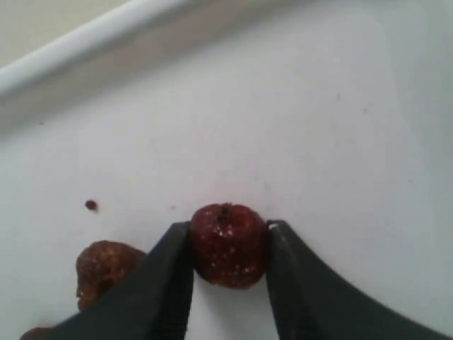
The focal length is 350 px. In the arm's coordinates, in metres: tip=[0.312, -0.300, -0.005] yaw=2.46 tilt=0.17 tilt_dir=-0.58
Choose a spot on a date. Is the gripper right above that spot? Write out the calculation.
Date: pixel (226, 249)
Going straight down, the gripper lands at: (230, 247)
Gap right in the picture: about 0.002 m
Gap up in the picture: about 0.009 m
Picture right, in the arm's axes = (cos(yaw), sin(yaw)) = (cos(2.46), sin(2.46)) = (-0.777, 0.630)
Picture up, in the arm's axes = (-sin(yaw), cos(yaw)) = (-0.630, -0.777)
Move = gap right * picture right + gap up * picture up = 0.002 * (-0.777, 0.630) + 0.009 * (-0.630, -0.777) = (-0.007, -0.006) m
Target = tip + move = (0.312, -0.300) + (-0.007, -0.006) = (0.305, -0.306) m
Distance to move = sqrt((-0.007)^2 + (-0.006)^2) = 0.009 m
Lined up (within 0.02 m)? 0.009 < 0.02, so yes
